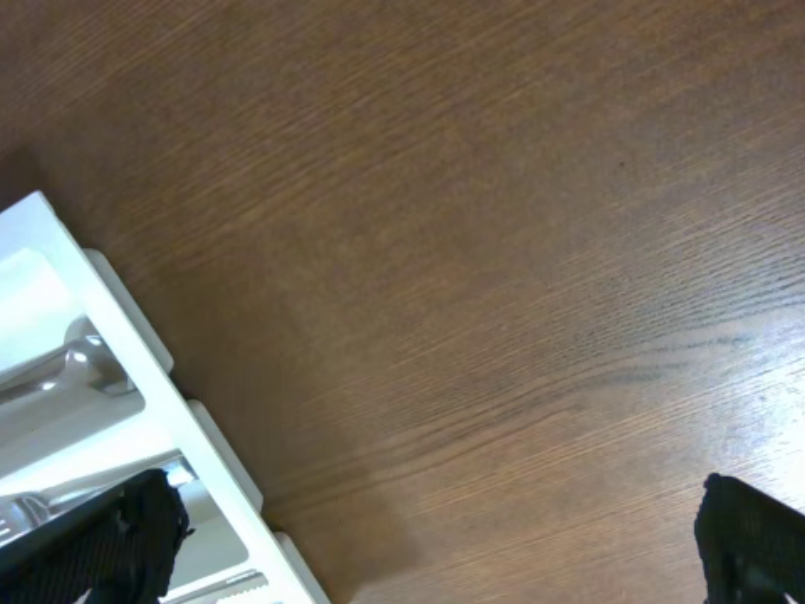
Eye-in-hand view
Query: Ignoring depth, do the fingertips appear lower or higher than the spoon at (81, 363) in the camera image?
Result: lower
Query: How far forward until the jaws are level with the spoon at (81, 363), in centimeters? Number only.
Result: 22.4
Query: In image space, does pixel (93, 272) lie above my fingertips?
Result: yes
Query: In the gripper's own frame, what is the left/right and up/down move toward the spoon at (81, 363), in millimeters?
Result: 228 left / 109 down
